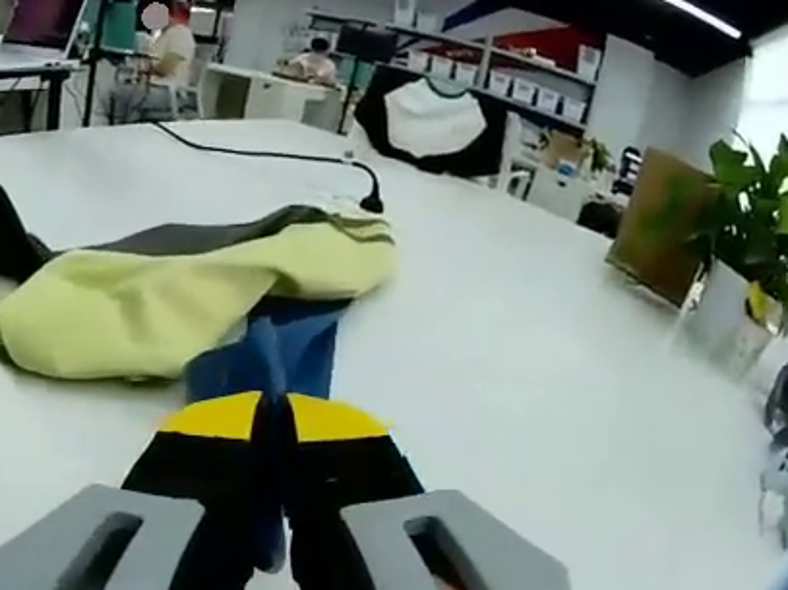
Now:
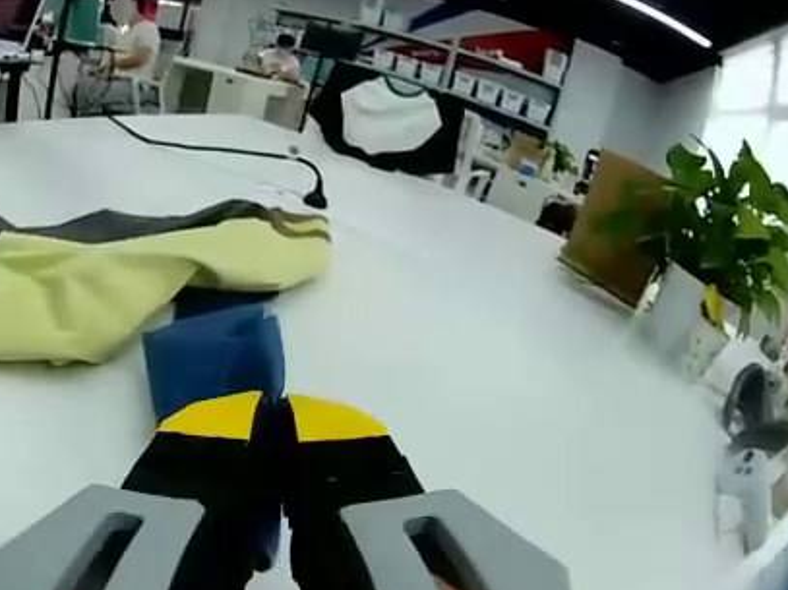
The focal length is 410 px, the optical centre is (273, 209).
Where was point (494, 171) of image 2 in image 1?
[533, 171]
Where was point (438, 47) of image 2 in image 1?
[472, 46]
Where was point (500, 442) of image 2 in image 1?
[570, 443]
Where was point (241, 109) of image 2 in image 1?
[279, 113]
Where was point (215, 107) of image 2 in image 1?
[253, 112]
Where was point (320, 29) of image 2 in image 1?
[355, 32]
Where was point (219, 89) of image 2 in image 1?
[257, 94]
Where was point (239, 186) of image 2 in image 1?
[294, 192]
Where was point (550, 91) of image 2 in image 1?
[585, 89]
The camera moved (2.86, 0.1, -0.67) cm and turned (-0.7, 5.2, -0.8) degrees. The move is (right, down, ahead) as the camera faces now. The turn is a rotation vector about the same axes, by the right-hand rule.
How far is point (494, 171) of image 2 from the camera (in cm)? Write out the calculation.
In image 1: (533, 171)
Lens distortion: too large to triangulate
Depth ~ 254.4 cm
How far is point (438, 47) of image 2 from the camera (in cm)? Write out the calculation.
In image 1: (472, 46)
Lens distortion: too large to triangulate
Depth ~ 458.0 cm
